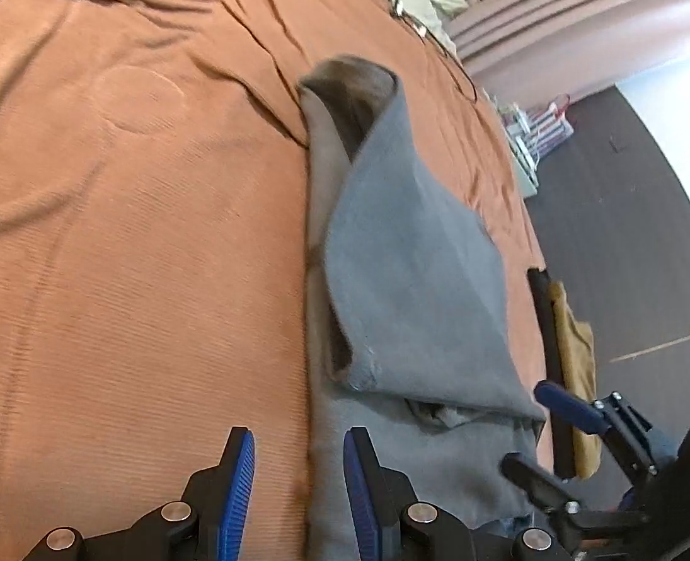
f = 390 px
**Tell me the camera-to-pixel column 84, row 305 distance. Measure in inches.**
4.5

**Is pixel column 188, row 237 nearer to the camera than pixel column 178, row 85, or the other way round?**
pixel column 188, row 237

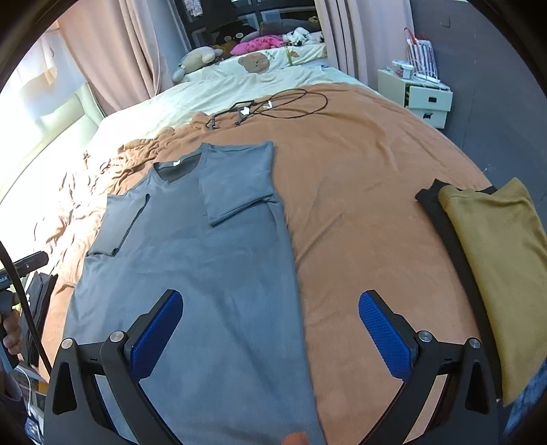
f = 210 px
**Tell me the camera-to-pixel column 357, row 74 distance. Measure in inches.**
46.8

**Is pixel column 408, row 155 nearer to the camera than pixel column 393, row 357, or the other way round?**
pixel column 393, row 357

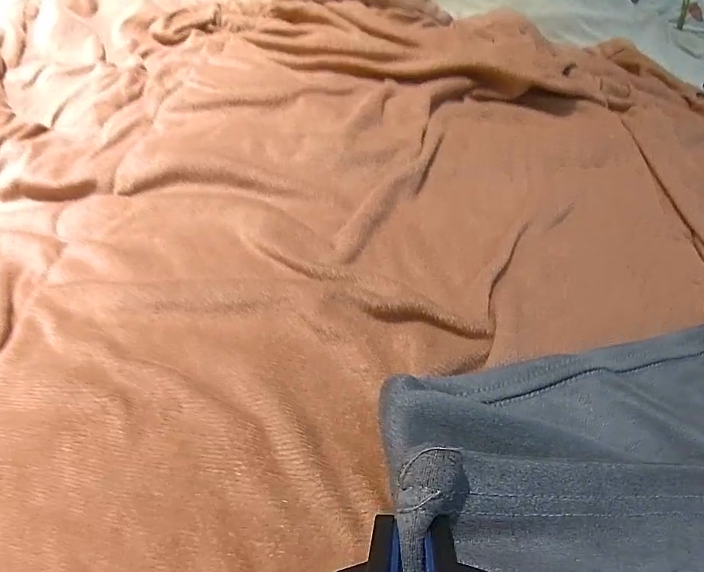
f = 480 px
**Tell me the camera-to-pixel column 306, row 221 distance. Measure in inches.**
10.2

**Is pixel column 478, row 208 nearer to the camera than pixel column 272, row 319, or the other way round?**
pixel column 272, row 319

